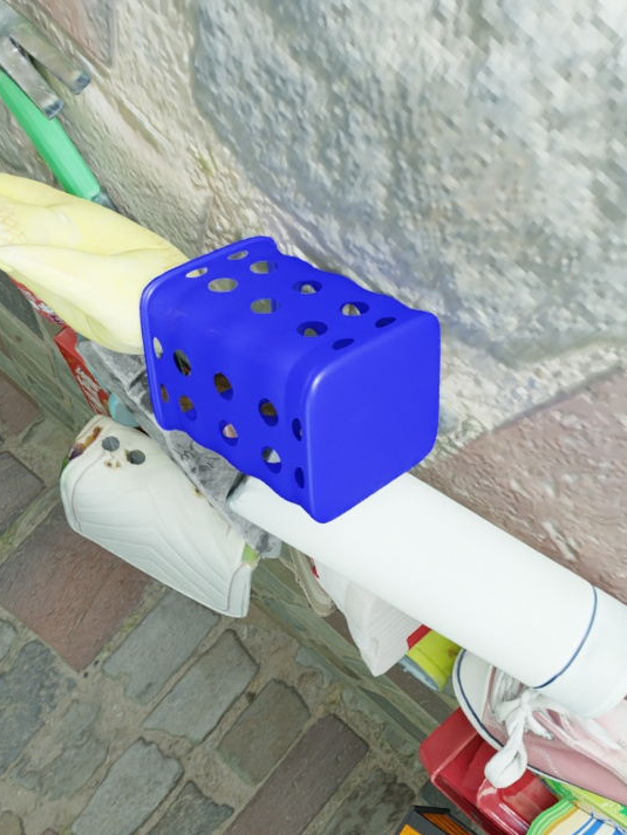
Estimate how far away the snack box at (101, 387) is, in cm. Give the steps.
Edges: (63, 327), (152, 434)
Real size: about 13.4 cm
Apparent size = sqrt((152 - 63)^2 + (434 - 327)^2) = 139 px
Focal length: about 1080 px
Distance = focal length * real size / apparent size = 1080 * 13.4 / 139 = 104.1 cm
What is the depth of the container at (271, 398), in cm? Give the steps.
Edges: (139, 307), (434, 445)
Real size: about 14.9 cm
Apparent size = sqrt((434 - 139)^2 + (445 - 307)^2) = 326 px
Distance = focal length * real size / apparent size = 1080 * 14.9 / 326 = 49.4 cm
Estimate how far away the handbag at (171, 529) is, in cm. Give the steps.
Edges: (68, 458), (254, 569)
Real size: about 19.9 cm
Apparent size = sqrt((254 - 68)^2 + (569 - 458)^2) = 217 px
Distance = focal length * real size / apparent size = 1080 * 19.9 / 217 = 99.0 cm
